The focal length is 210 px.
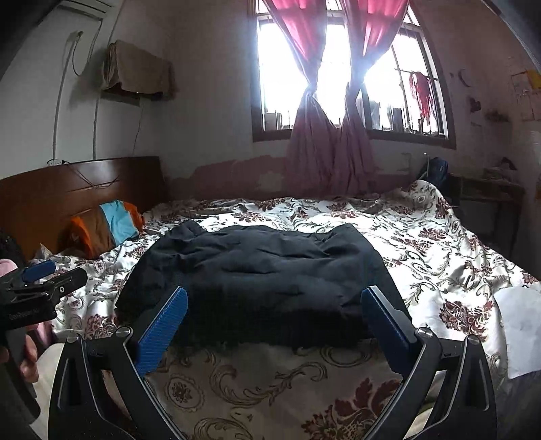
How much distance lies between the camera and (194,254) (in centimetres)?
40.4

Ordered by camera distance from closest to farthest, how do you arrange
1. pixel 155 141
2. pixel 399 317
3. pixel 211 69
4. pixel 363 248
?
pixel 399 317 < pixel 363 248 < pixel 211 69 < pixel 155 141

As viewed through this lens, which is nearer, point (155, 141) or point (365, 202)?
point (365, 202)

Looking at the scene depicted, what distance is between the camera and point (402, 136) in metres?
1.282

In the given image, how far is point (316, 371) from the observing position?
237 mm

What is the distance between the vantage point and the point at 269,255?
380mm

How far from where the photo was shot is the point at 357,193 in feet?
4.654

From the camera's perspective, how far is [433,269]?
0.477 metres

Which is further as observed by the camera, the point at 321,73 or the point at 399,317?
the point at 321,73

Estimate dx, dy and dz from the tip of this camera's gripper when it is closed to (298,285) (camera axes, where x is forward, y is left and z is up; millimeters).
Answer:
(173, -39, -46)

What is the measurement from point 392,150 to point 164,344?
67.81 inches

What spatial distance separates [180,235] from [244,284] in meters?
0.270

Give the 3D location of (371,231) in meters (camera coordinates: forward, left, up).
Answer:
(0.641, -0.333, -0.007)

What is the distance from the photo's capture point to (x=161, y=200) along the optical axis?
161.0cm

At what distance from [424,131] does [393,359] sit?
1.934m

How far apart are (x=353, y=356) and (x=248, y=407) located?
163mm

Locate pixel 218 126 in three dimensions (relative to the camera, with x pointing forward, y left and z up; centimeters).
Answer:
(150.9, 43.3, 84.0)

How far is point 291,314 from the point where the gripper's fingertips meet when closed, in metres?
0.165

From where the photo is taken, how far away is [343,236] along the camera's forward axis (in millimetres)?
437

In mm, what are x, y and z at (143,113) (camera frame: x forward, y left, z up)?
(1348, 1110, 1005)

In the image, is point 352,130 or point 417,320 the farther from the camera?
point 352,130

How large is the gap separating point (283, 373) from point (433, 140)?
6.211 ft

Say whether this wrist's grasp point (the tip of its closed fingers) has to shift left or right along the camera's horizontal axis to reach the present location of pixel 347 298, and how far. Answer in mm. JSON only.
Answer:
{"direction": "right", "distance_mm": 108}

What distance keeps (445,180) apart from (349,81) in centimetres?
102.4

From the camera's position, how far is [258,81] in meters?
1.356

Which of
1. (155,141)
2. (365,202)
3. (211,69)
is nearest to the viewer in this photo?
(365,202)

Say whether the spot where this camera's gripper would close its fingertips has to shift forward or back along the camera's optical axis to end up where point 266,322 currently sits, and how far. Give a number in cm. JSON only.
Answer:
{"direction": "forward", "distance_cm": 14.8}
